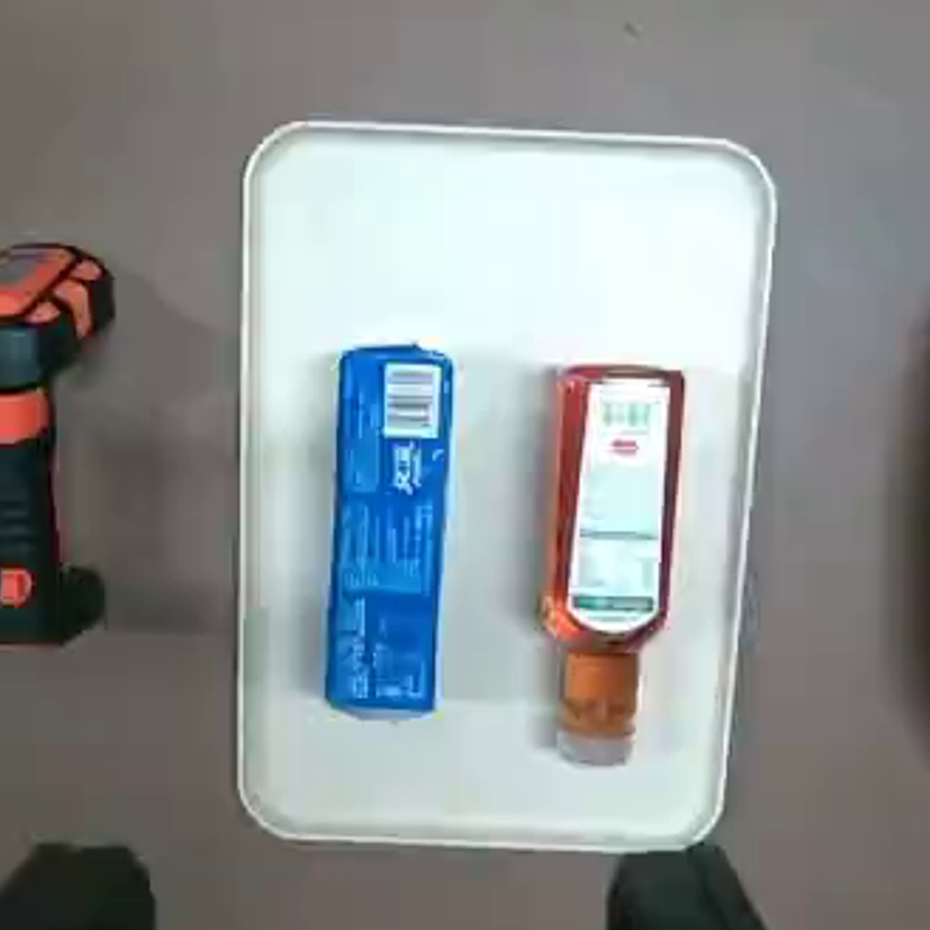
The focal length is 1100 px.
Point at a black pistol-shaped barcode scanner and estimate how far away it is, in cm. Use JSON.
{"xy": [12, 326], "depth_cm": 47.6}
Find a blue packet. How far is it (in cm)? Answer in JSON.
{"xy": [397, 391], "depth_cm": 51.1}
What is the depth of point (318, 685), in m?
0.594
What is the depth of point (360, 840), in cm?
61.0
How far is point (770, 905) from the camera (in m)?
0.615
